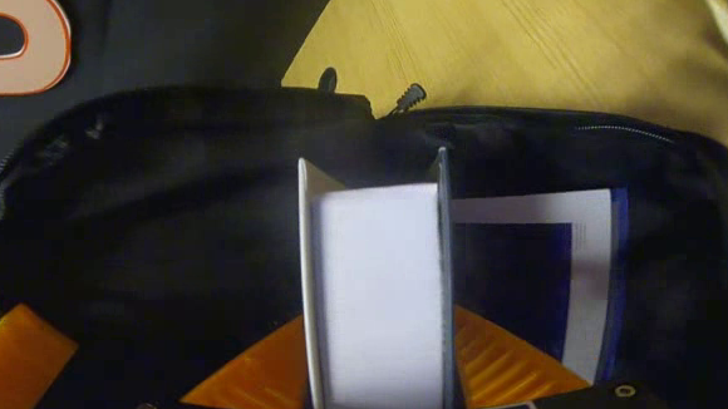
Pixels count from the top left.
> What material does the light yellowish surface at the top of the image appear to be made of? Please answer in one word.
Wood
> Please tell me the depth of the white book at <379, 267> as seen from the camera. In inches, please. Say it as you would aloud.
Four inches
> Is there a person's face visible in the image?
No, no face is visible.
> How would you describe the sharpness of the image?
Soft and slightly blurry
